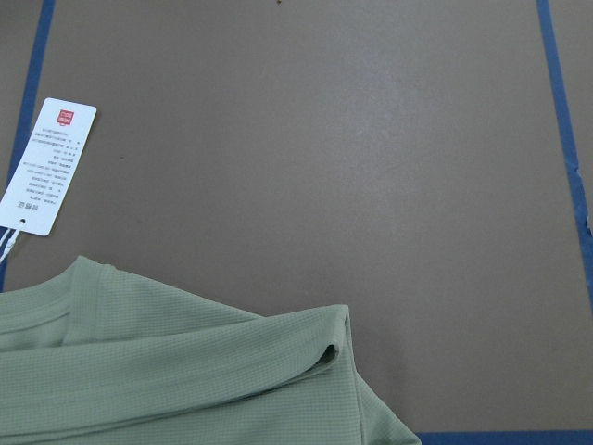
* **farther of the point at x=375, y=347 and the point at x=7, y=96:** The point at x=7, y=96
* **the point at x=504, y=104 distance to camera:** 32.3 centimeters
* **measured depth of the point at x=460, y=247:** 29.2 centimeters
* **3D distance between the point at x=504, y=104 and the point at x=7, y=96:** 37.3 centimeters
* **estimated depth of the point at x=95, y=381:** 26.3 centimeters
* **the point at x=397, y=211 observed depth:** 29.8 centimeters
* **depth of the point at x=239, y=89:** 32.3 centimeters
